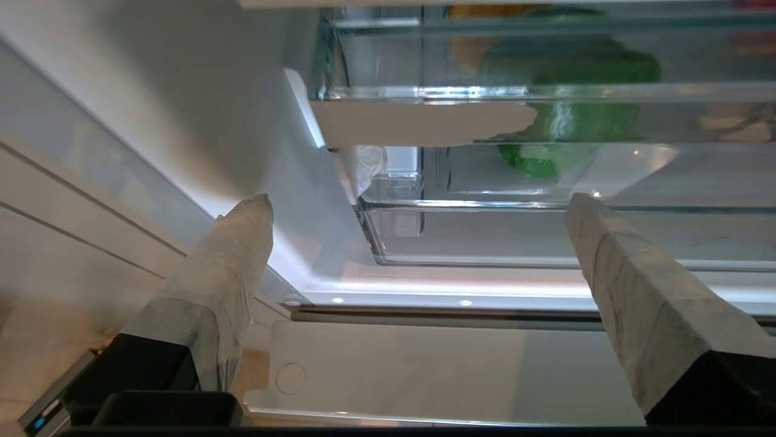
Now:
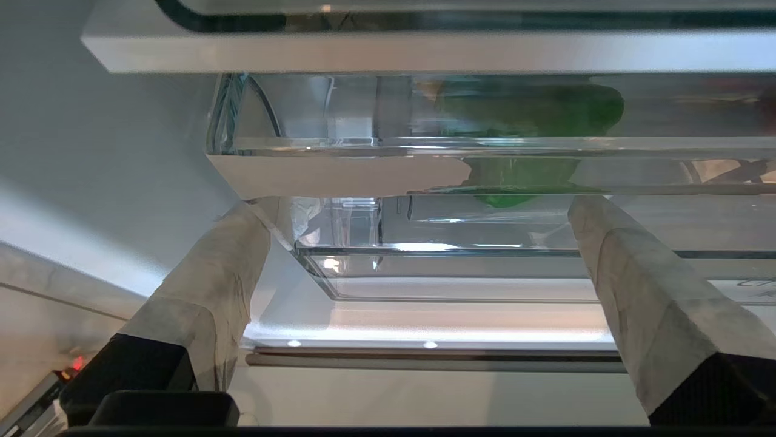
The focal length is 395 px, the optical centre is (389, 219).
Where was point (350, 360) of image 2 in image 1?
[386, 318]
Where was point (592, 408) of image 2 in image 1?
[617, 362]
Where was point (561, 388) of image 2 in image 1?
[587, 344]
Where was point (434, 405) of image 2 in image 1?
[467, 359]
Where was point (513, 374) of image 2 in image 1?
[541, 331]
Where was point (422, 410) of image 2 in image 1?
[455, 363]
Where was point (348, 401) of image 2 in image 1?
[385, 354]
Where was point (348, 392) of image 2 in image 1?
[385, 346]
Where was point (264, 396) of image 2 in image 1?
[306, 349]
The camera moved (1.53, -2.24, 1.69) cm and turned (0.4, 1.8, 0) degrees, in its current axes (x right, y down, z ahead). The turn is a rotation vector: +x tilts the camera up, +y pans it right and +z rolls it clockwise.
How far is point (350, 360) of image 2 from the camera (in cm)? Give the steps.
Match in image 1: (386, 318)
Lens distortion: small
Corrected for the turn = (386, 318) rotated by (-0.4, -1.8, 0) degrees = (374, 321)
Parallax in y = 321 − 360 = -39 px
Pixels from centre = 321 − 219 = 102 px
Depth = (focal length × move down − pixels from centre × move ahead) ÷ parallax = (395 × (-2.24) − 102 × 1.69) ÷ (-39) = (-884.8 − 172.38) ÷ (-39) = -1057.18 ÷ (-39) = 27.1 cm
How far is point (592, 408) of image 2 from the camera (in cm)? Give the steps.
Match in image 1: (617, 362)
Lens distortion: small
Corrected for the turn = (617, 362) rotated by (-0.4, -1.8, 0) degrees = (601, 363)
Parallax in y = 363 − 408 = -45 px
Pixels from centre = 363 − 219 = 144 px
Depth = (focal length × move down − pixels from centre × move ahead) ÷ parallax = (395 × (-2.24) − 144 × 1.69) ÷ (-45) = (-884.8 − 243.36) ÷ (-45) = -1128.16 ÷ (-45) = 25.1 cm
